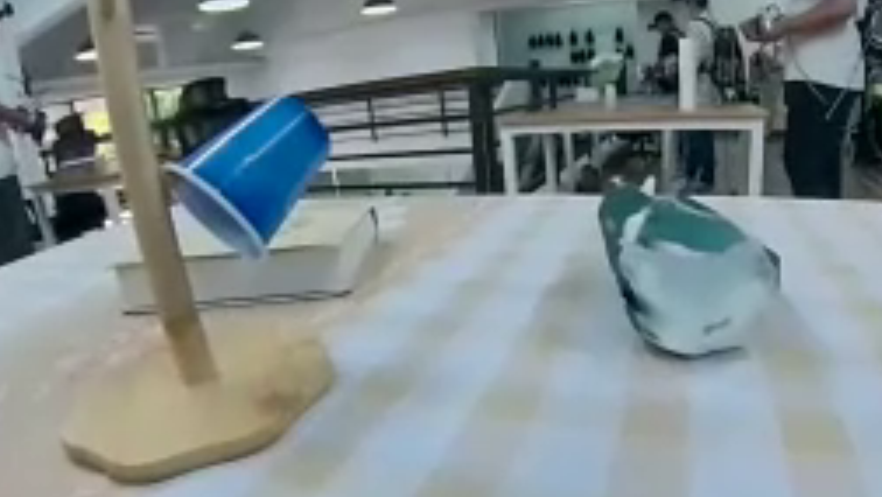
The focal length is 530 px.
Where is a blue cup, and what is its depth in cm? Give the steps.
Location: (246, 176)
Opposite edges: (229, 131), (285, 216)
Size in the image = √((285 − 229)² + (216 − 131)²) = 102 px
Real size ≈ 5.5 cm
Distance from the camera = focal length × real size ÷ size in the image = 530 × 5.5 ÷ 102 = 28.6 cm
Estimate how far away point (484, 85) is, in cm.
261.3
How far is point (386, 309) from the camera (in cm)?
38.5
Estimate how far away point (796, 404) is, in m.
0.22
